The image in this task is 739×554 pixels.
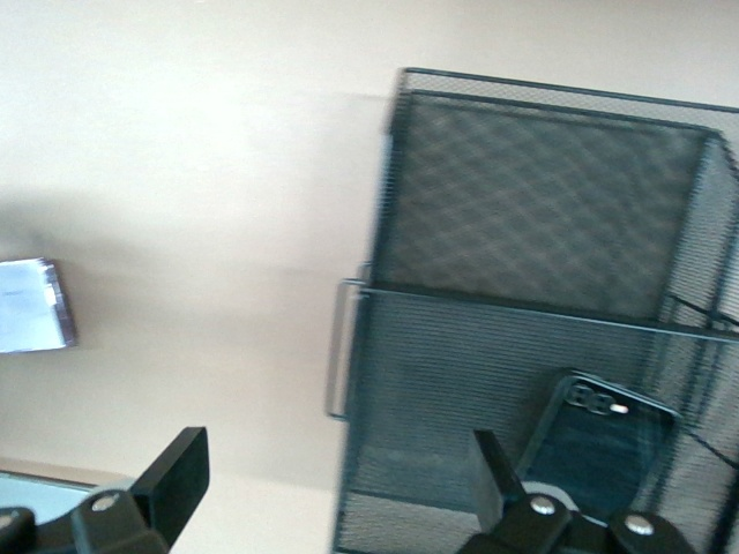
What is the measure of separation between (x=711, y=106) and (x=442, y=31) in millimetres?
218

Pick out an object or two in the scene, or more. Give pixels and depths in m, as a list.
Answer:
- small black phone [601,443]: 0.260 m

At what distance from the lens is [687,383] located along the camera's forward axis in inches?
13.01

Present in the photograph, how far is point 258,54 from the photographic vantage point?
36.8 centimetres

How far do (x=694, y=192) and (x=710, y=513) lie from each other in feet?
0.775

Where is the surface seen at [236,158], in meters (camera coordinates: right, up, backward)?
(-0.118, 0.104, -0.385)

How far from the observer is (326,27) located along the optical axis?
0.359 meters

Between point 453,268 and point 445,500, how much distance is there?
19.5 cm

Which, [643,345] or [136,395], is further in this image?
[136,395]

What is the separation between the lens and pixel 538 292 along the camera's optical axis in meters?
0.385

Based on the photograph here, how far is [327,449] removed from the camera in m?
0.429

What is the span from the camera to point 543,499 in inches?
4.18

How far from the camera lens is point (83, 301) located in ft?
1.388

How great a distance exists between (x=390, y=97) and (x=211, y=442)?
0.363 meters

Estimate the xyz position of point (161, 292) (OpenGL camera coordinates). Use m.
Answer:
(-0.197, -0.013, -0.414)

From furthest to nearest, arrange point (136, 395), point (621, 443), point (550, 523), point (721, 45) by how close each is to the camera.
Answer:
point (136, 395) → point (721, 45) → point (621, 443) → point (550, 523)

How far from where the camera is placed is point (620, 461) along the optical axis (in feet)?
0.854

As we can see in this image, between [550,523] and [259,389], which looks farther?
[259,389]
